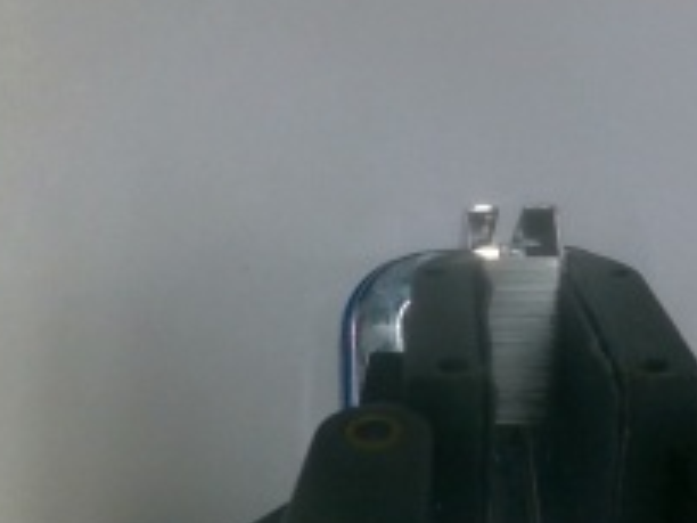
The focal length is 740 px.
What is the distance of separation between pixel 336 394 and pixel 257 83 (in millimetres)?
75

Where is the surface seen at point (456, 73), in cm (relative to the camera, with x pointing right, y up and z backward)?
(2.5, 4.4, -17.1)

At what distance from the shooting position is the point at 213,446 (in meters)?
0.14

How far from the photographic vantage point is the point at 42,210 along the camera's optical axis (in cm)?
16.5

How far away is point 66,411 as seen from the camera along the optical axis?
0.481 feet

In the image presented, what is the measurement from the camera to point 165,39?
0.18 metres

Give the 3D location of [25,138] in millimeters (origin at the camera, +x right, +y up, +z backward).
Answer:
(-69, 27, -173)

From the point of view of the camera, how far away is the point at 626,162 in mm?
158

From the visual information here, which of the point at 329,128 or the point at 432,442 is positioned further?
the point at 329,128

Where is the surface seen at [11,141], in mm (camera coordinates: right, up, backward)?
(-72, 26, -173)

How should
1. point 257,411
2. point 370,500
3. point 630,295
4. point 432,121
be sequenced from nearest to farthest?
point 370,500
point 630,295
point 257,411
point 432,121

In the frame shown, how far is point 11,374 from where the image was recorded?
0.15 metres

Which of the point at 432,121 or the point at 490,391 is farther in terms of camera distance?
the point at 432,121

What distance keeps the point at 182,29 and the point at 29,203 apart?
2.11 inches

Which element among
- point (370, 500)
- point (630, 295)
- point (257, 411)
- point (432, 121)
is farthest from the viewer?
point (432, 121)

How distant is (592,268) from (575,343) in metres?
0.01

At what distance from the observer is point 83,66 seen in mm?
180

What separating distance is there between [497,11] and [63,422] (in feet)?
0.43

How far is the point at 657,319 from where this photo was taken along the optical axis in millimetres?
81

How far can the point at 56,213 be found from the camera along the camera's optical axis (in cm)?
16.5

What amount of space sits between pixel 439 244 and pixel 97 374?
7.1cm

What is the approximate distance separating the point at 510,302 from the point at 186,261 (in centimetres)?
8.3

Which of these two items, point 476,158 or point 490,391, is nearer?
point 490,391
